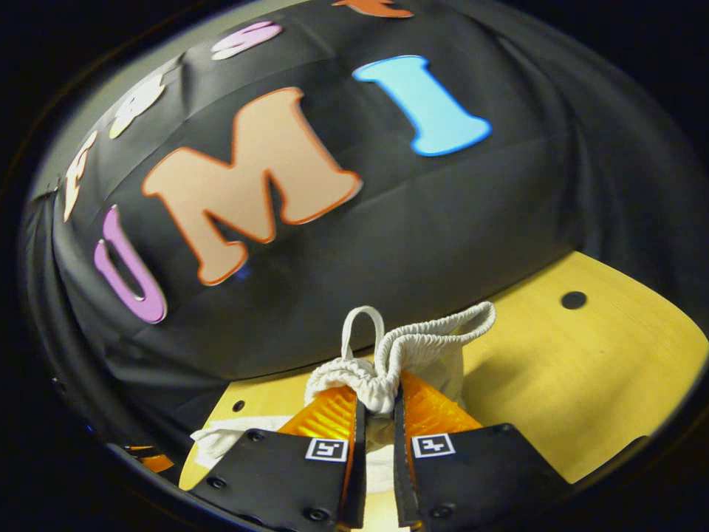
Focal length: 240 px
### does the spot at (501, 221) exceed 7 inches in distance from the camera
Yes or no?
yes

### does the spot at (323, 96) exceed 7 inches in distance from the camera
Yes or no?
yes

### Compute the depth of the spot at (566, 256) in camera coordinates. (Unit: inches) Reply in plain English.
Close to 15.3 inches.

